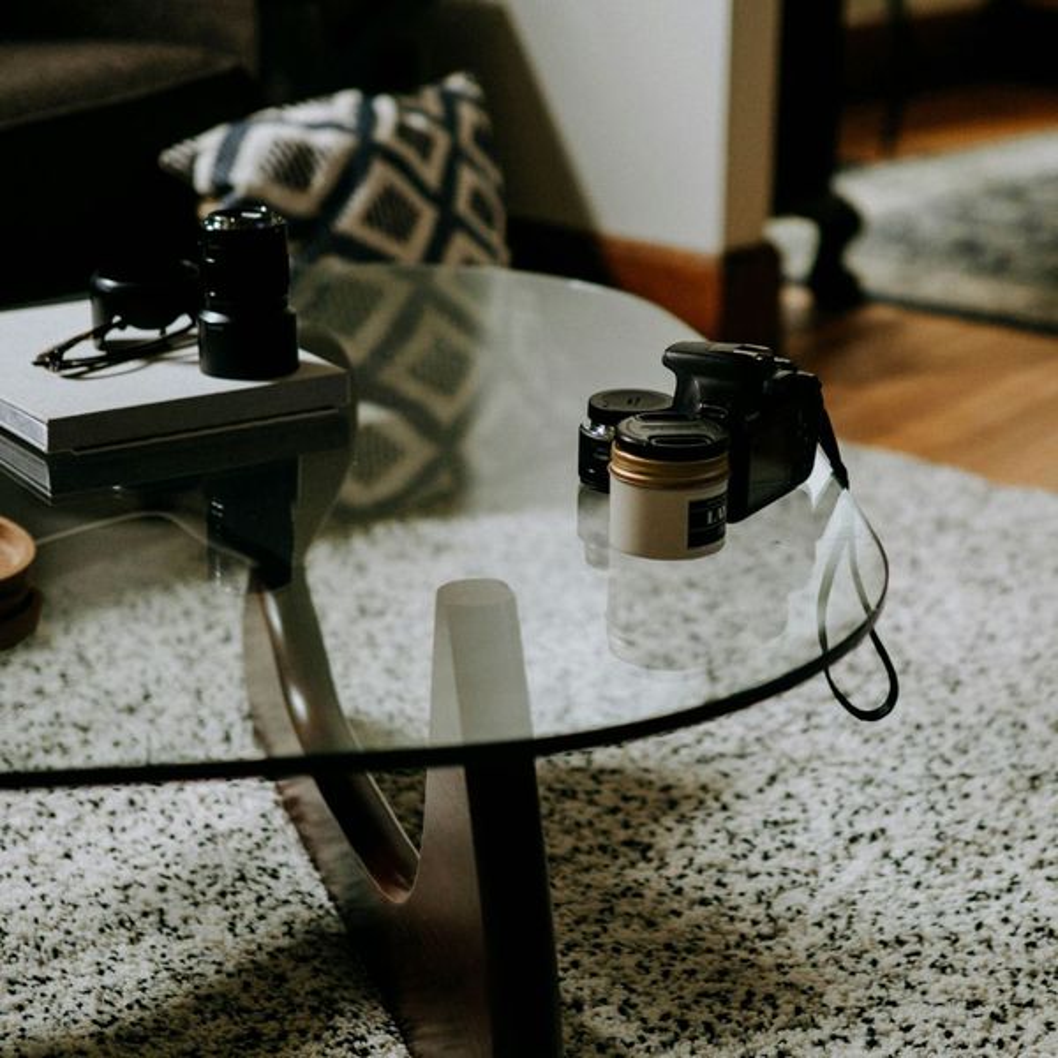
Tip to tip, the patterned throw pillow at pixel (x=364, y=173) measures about 0.41 m.
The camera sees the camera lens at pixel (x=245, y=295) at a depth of 1.81 m.
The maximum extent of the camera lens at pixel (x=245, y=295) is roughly 0.13 m.
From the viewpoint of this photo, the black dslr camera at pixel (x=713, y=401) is 1.70 m away.
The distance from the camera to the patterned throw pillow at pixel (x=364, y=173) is 2.92 m.
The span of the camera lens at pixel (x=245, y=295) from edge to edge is 0.06 m.
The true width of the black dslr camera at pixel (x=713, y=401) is 0.12 m.
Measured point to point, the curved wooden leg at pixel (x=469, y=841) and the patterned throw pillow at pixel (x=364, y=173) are 1.46 m apart.
